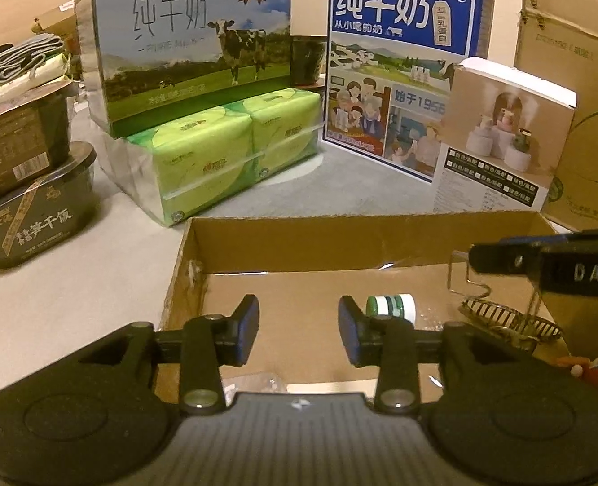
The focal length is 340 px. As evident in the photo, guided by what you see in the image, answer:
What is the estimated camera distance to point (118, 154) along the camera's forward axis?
35.2cm

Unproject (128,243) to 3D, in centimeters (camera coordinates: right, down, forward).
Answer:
(-18.6, 0.3, 33.2)

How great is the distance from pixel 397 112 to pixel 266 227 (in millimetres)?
284

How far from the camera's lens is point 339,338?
252 mm

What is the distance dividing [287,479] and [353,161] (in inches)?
18.88

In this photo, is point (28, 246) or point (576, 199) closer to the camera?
point (28, 246)

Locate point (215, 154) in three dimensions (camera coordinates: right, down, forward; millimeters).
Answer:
(-91, -96, 348)

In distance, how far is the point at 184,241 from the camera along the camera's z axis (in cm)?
23.5

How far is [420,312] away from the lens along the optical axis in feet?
0.886

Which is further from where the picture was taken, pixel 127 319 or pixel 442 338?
pixel 127 319

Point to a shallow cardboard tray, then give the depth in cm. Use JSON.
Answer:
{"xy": [353, 237], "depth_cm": 28.2}

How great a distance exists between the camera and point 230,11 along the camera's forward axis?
32.8 cm

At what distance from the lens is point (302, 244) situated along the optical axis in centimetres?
28.3

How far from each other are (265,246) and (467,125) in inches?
9.35

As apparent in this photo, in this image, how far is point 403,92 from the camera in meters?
0.405

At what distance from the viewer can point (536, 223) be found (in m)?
0.281

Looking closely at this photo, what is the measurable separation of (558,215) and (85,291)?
1.944 feet

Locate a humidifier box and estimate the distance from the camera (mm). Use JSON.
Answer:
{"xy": [501, 138], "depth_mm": 278}

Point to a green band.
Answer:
[390, 307]

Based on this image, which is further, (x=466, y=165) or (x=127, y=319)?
(x=466, y=165)
